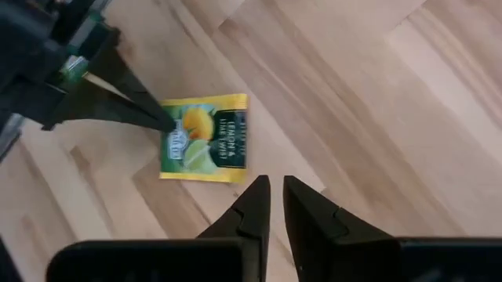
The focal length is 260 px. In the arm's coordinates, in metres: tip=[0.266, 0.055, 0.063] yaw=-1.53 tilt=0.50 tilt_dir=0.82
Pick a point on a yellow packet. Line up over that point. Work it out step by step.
Yellow packet: at (202, 148)
Where the gripper would land: (308, 166)
Error right in the picture ~ -0.080 m
Error up in the picture ~ 0.011 m
Picture right, in the arm's axes = (cos(yaw), sin(yaw)) = (cos(-1.53), sin(-1.53)) = (0.041, -0.999)
Picture up, in the arm's axes = (-sin(yaw), cos(yaw)) = (0.999, 0.041)
Move = error right * picture right + error up * picture up = -0.080 * (0.041, -0.999) + 0.011 * (0.999, 0.041) = (0.008, 0.080) m
Target = tip + move = (0.266, 0.055) + (0.008, 0.080) = (0.274, 0.135) m
Distance to move = sqrt(0.008**2 + 0.080**2) = 0.080 m
Lined up already (within 0.02 m)? 0.080 >= 0.02, so no
